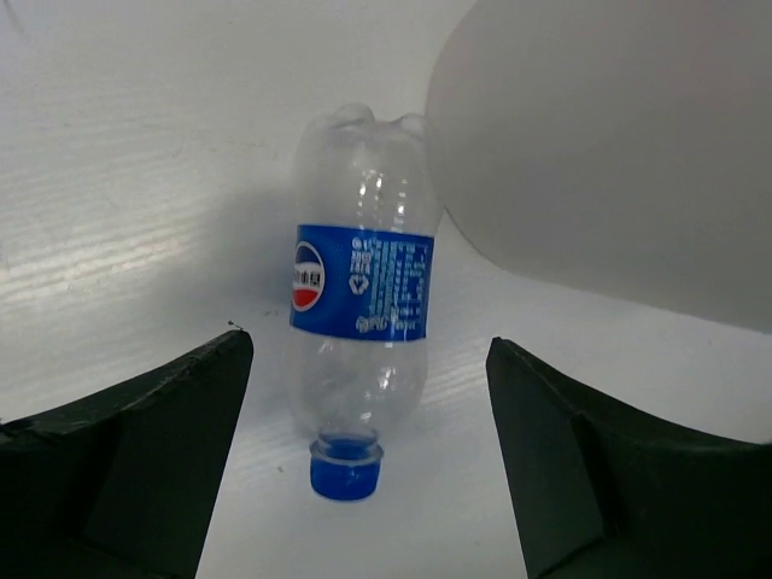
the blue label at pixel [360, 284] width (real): 0.052 meters
